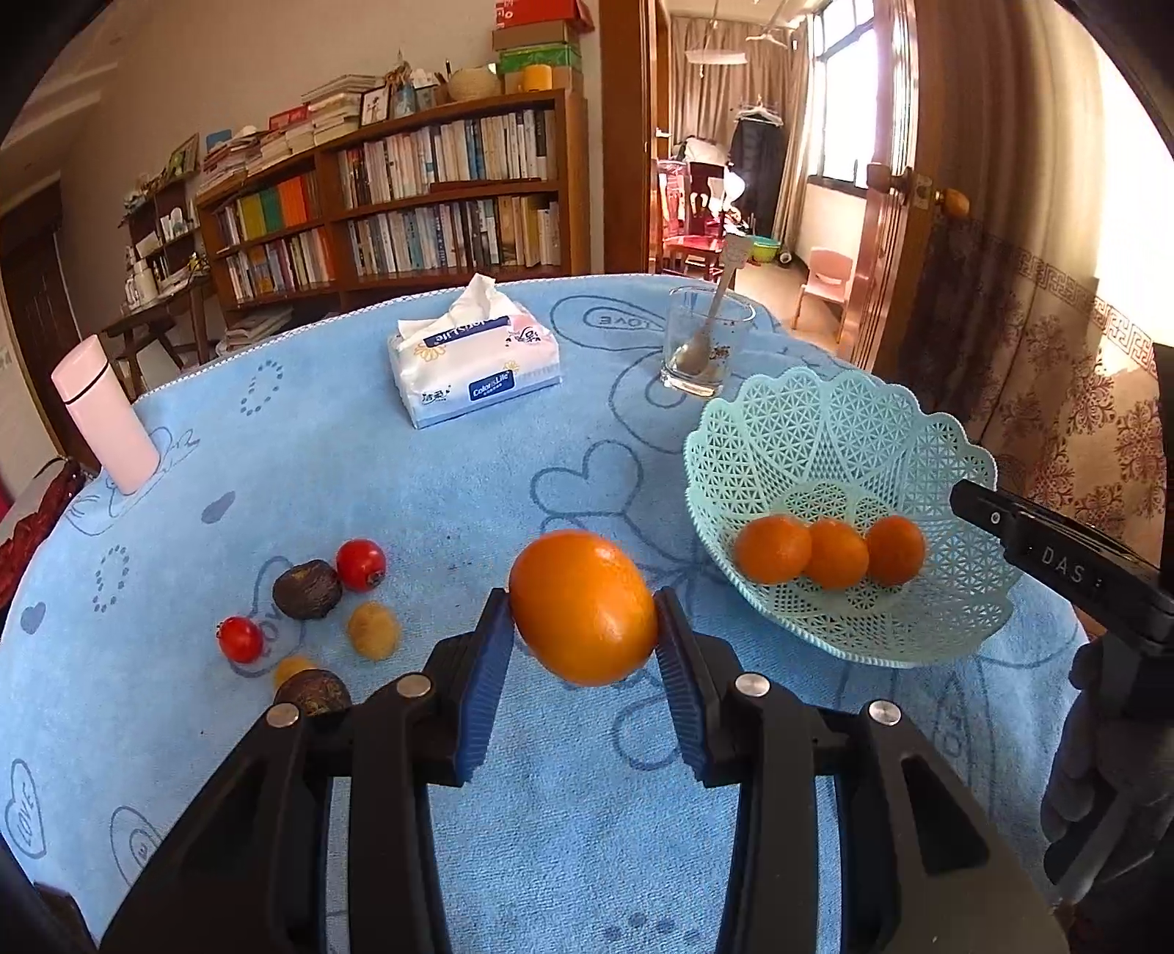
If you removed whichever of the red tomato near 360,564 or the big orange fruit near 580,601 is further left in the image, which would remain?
The big orange fruit
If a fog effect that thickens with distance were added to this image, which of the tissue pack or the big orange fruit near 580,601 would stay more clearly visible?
The big orange fruit
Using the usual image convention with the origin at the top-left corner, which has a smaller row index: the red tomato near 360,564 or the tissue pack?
The tissue pack
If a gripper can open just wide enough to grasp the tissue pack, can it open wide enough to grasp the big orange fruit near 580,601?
Yes
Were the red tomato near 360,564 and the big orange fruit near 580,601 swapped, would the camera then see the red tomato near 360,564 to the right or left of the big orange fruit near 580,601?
Right
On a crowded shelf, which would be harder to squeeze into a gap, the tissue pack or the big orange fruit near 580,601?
The tissue pack
